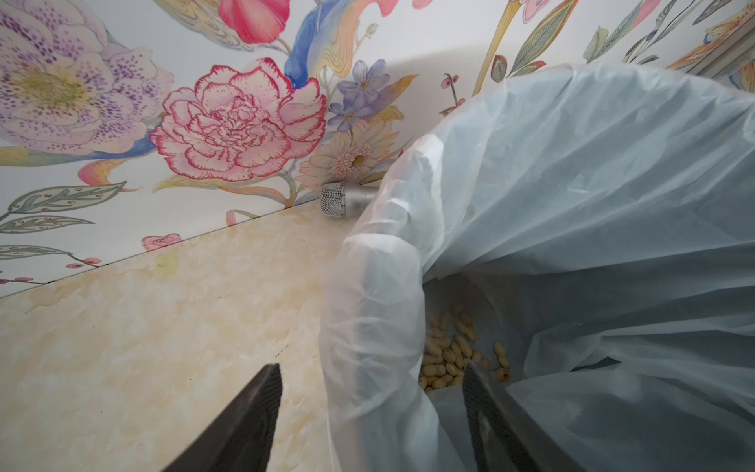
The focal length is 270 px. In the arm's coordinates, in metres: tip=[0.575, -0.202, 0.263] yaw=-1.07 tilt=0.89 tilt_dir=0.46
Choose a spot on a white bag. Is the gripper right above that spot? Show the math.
White bag: at (575, 192)
Going straight down, the gripper lands at: (363, 363)
Error right in the picture ≈ 0.135 m
Error up in the picture ≈ 0.098 m
Picture right, in the arm's axes = (cos(yaw), sin(yaw)) = (cos(-1.07), sin(-1.07)) = (0.480, -0.877)
Picture up, in the arm's axes = (-sin(yaw), cos(yaw)) = (0.877, 0.480)
Move = error right × picture right + error up × picture up = 0.135 × (0.480, -0.877) + 0.098 × (0.877, 0.480) = (0.151, -0.071) m
Target = tip + move = (0.575, -0.202) + (0.151, -0.071) = (0.726, -0.273) m
Length of the move = √(0.151² + (-0.071)²) = 0.167 m
Lined up (within 0.02 m)? 0.167 ≥ 0.02, so no
